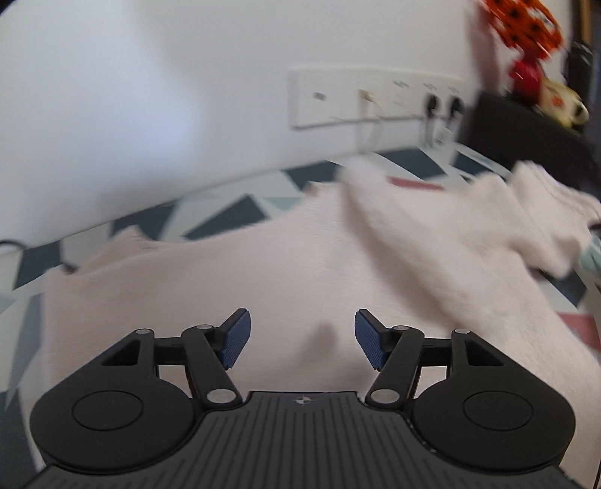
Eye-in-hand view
[request] Estimate how far from the lens the surface at 416,161 is. Measure in millimetres.
[reply] 451 millimeters
[request] Estimate how far from the lens the surface at 471,40 is. Measure in millimetres.
[reply] 394 millimeters
[request] Estimate how far from the lens the surface at 231,249 is. Measure in millimetres.
[reply] 247 millimeters
[request] Estimate how far from the lens the surface at 306,181 is. Measure in millimetres.
[reply] 400 millimeters
[request] Estimate how far from the lens the surface at 383,333 is. Measure in millimetres.
[reply] 103 millimeters
[request] Estimate how far from the lens the surface at 417,34 is. Measure in millimetres.
[reply] 355 millimeters
[request] Between the surface at 306,181 and the surface at 416,161, how far is it in millimetres?
[reply] 210 millimeters
[request] Report the point-to-point distance between the surface at 417,34 and the surface at 383,333. Measure in millimetres.
[reply] 511 millimeters
